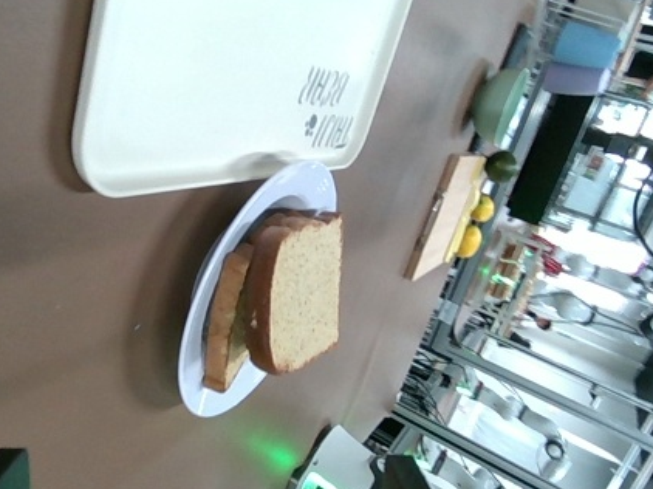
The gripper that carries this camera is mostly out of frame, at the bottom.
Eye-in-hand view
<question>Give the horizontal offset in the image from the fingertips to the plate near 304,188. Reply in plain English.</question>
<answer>5.5 cm to the right or so.</answer>
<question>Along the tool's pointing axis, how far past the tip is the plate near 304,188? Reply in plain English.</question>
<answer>It's 30.9 cm.</answer>
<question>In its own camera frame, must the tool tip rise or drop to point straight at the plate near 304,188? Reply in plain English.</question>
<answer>Head up to aim at the plate near 304,188.</answer>
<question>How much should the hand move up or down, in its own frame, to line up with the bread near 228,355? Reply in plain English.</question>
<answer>It's 3.0 cm down in the gripper's frame.</answer>
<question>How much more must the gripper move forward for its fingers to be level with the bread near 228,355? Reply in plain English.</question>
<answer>26.2 cm ahead.</answer>
